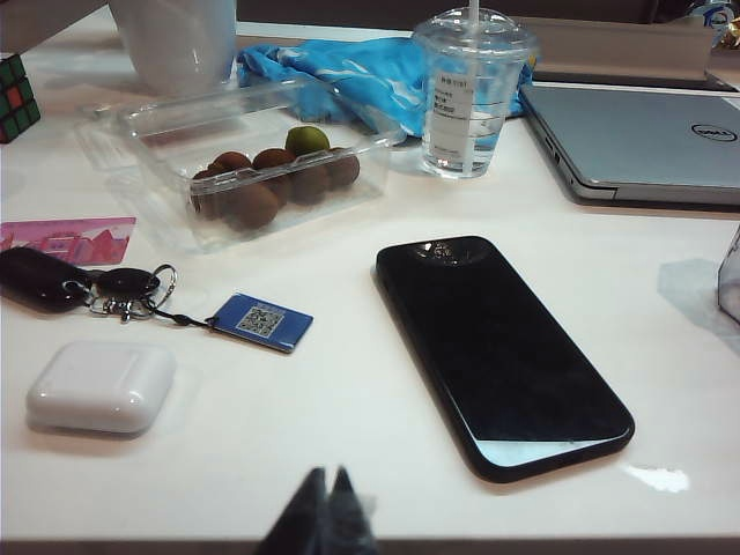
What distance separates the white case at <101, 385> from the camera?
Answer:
22.5 centimeters
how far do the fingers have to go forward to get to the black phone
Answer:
15.5 centimeters
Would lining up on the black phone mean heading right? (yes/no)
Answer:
yes
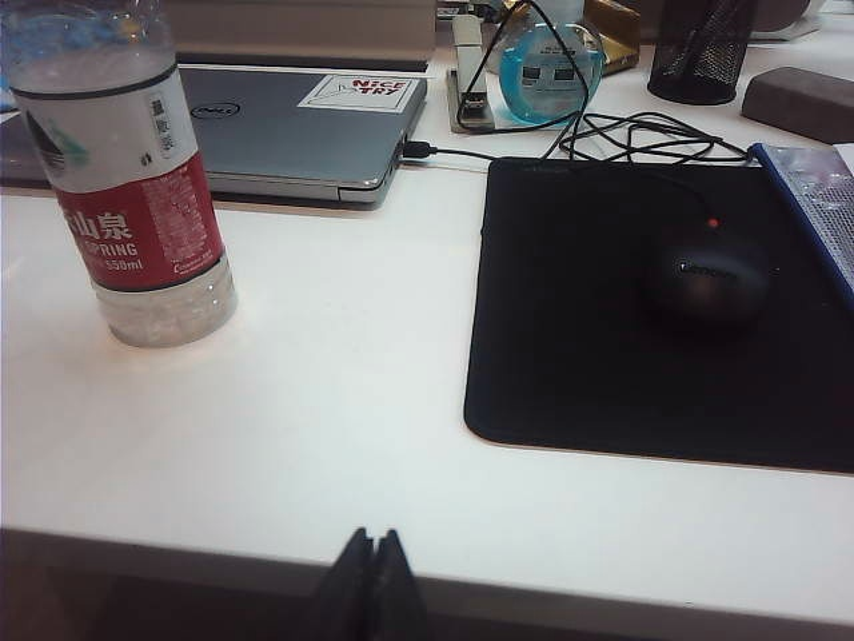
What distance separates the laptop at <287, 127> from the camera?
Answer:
47.8 centimeters
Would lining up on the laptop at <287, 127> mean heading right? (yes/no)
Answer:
no
